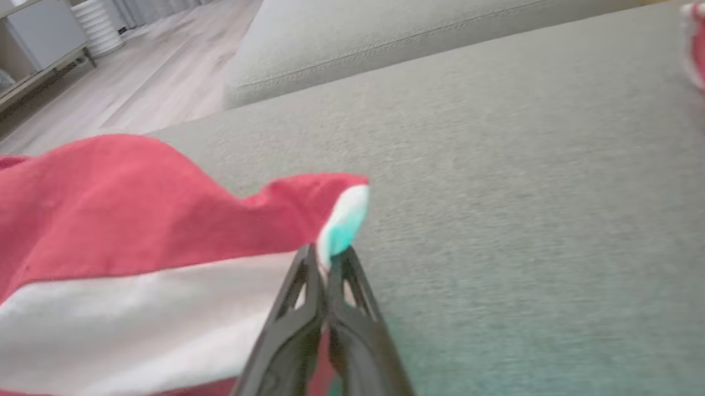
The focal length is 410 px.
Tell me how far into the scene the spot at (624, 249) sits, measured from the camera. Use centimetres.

14.9

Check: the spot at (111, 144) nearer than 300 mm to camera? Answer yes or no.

yes

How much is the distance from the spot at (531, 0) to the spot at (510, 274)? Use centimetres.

47.4

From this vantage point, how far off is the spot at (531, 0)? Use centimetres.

51.5

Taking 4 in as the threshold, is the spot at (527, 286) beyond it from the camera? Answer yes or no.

yes

